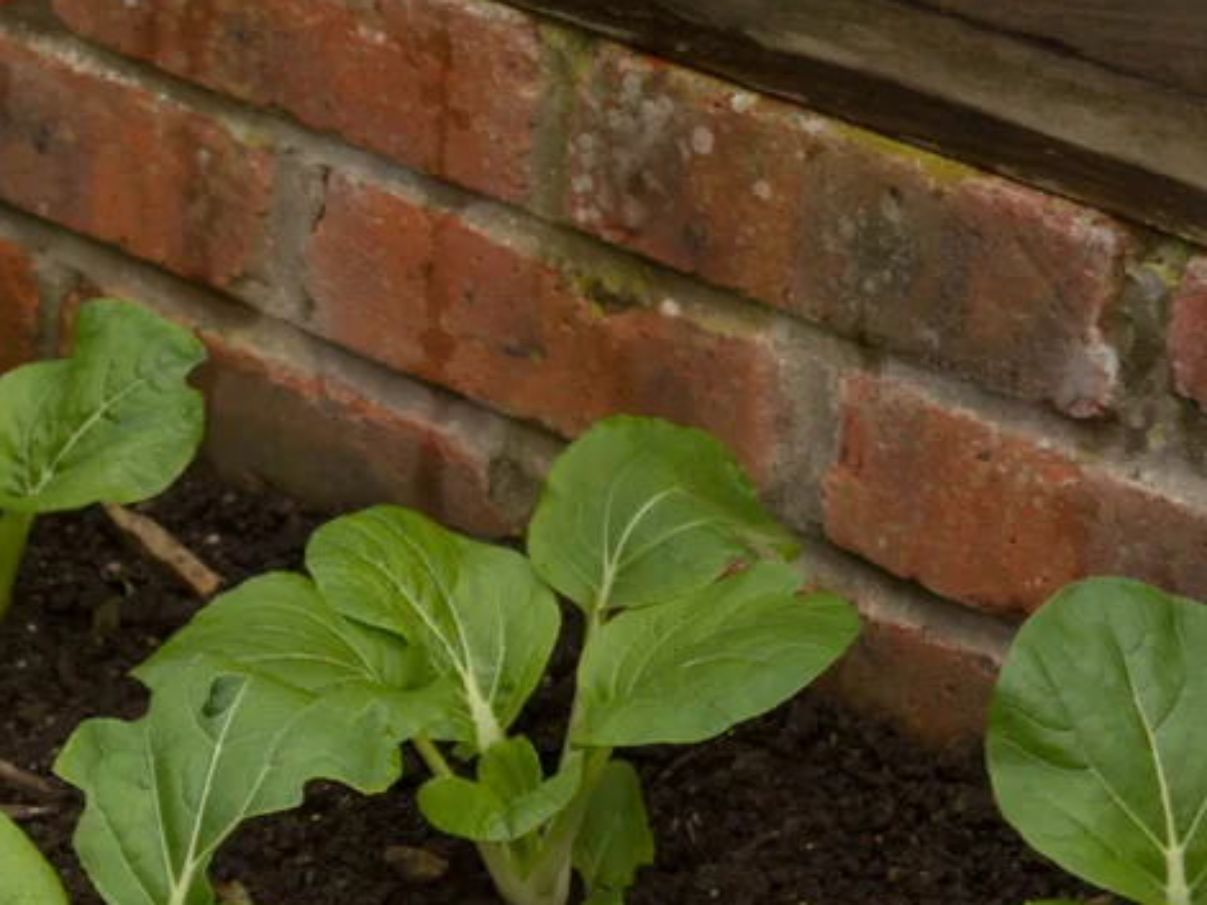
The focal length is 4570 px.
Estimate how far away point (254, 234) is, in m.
1.64
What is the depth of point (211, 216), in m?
1.65
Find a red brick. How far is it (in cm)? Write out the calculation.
Pixel: (849, 232)
Endpoints: (572, 119), (1116, 355)
Size in pixels = √((1116 − 572)² + (355 − 119)²) = 593 px
True size ≈ 19.2 cm
Distance = focal length × true size / size in pixels = 4570 × 19.2 / 593 = 148.0 cm
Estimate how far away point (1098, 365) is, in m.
1.45
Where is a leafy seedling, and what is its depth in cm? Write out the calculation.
Pixel: (503, 637)
Endpoints: (149, 683), (846, 606)
Size in pixels = √((846 − 149)² + (683 − 606)²) = 701 px
True size ≈ 22.8 cm
Distance = focal length × true size / size in pixels = 4570 × 22.8 / 701 = 148.6 cm
